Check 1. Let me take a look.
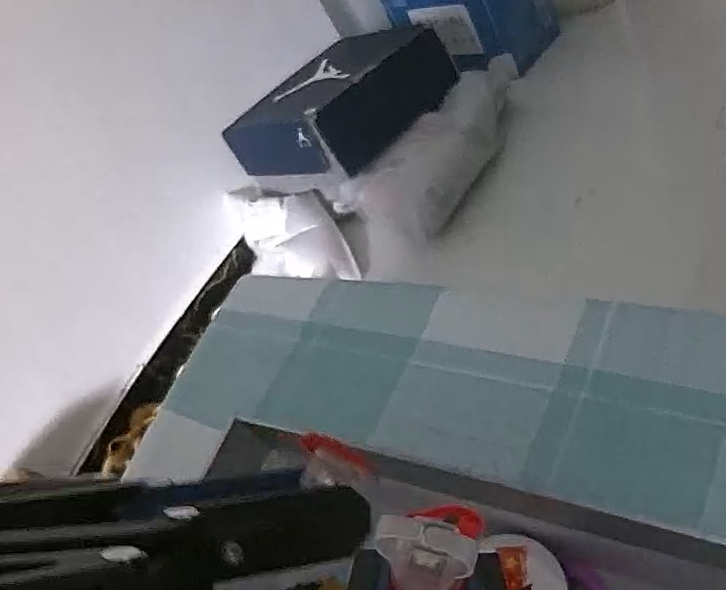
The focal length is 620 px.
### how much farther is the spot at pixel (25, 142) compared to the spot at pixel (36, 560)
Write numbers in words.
Seventy-five centimetres

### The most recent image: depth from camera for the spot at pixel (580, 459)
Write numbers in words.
Twenty-one centimetres

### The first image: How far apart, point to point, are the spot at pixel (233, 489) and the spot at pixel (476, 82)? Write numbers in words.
One hundred five centimetres

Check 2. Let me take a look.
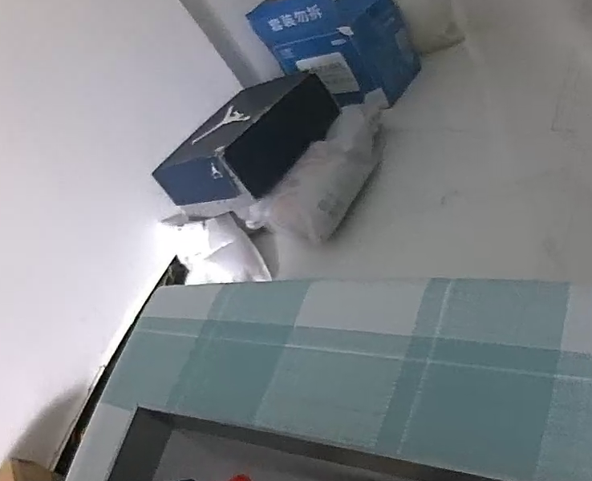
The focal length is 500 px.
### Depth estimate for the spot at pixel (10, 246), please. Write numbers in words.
Eighty-seven centimetres

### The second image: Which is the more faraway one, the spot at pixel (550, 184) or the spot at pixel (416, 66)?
The spot at pixel (416, 66)

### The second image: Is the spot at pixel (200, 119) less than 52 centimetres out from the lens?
No

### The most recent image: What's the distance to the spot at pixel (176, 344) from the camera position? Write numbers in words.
Thirty-two centimetres

